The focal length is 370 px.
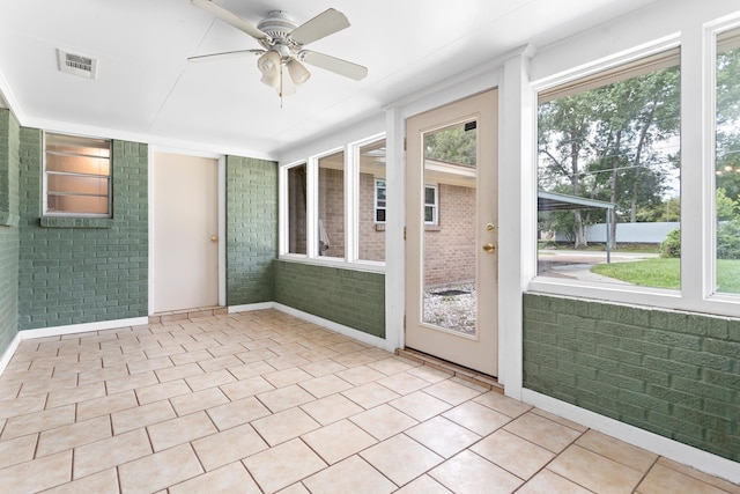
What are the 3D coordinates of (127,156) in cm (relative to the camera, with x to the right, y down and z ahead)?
(-298, -111, 453)

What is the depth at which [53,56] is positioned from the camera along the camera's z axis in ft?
8.46

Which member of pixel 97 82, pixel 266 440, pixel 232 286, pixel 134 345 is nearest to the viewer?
pixel 266 440

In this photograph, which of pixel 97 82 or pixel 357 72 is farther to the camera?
pixel 97 82

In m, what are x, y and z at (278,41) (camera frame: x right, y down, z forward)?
(-0.54, -1.21, 2.17)

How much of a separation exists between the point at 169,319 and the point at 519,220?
4.45m

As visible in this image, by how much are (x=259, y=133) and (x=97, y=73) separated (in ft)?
6.20

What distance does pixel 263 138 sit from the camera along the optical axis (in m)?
4.80

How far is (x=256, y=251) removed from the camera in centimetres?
553

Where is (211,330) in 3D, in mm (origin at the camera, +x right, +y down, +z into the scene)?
(-1904, 997, 4410)

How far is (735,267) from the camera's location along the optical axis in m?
1.82

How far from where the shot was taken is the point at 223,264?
5328 millimetres

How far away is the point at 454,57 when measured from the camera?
8.63 ft

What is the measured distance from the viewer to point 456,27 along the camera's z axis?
7.36ft

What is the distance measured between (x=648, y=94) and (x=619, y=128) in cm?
22

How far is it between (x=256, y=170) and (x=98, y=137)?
6.29 ft

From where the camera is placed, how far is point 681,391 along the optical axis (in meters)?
1.87

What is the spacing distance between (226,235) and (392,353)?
3089mm

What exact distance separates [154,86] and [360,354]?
2.97 meters

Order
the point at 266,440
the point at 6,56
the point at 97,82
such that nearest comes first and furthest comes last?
the point at 266,440 < the point at 6,56 < the point at 97,82

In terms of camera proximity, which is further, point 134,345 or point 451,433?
point 134,345

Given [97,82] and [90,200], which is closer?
[97,82]

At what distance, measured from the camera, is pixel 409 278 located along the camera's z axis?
11.4 feet
